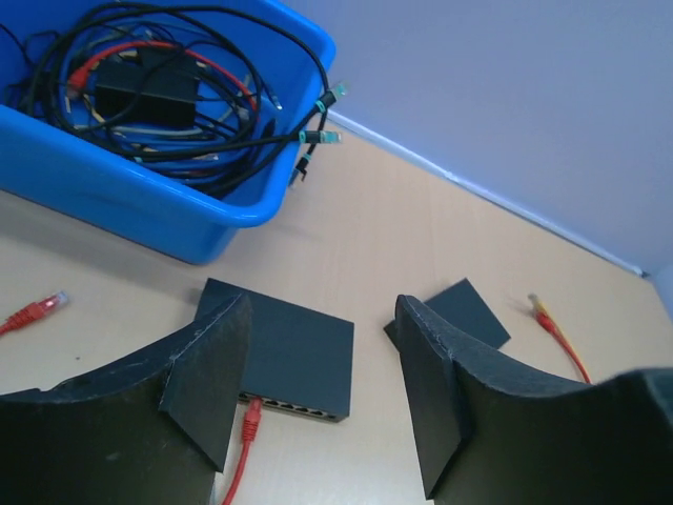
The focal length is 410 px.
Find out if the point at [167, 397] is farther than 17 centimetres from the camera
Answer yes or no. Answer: No
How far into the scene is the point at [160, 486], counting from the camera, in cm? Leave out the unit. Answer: 7.8
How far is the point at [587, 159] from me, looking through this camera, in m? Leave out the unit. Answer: 0.716
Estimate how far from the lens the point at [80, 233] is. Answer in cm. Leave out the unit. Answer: 37.8
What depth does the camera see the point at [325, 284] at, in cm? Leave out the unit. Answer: 47.2
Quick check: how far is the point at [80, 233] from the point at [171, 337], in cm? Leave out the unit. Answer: 34.2
